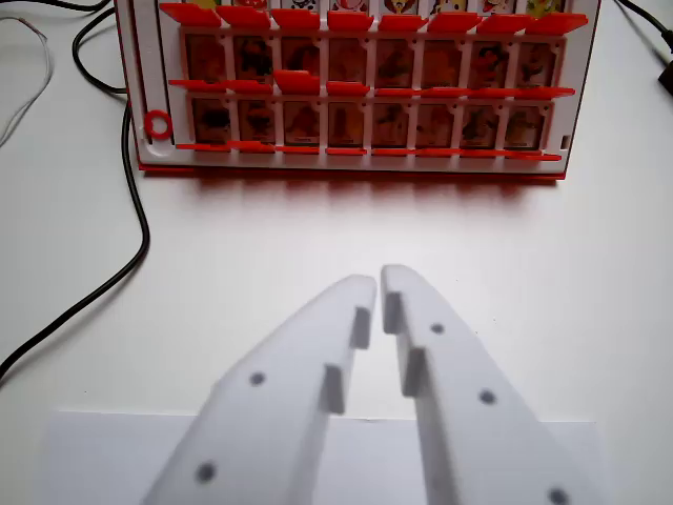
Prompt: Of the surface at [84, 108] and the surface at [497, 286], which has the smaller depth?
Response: the surface at [497, 286]

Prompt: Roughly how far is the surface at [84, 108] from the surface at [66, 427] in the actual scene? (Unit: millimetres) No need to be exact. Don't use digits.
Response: two hundred forty-seven millimetres

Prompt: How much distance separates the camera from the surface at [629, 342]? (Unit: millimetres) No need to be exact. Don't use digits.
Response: two hundred eighteen millimetres

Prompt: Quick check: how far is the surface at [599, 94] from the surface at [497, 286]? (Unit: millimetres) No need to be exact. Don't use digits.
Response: two hundred twenty-one millimetres

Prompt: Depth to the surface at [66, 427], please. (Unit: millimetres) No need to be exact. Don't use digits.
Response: one hundred ninety millimetres

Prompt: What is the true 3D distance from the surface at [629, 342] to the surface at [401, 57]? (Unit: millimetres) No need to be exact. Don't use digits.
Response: two hundred twenty-seven millimetres

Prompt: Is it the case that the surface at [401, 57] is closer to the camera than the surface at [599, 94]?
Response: yes

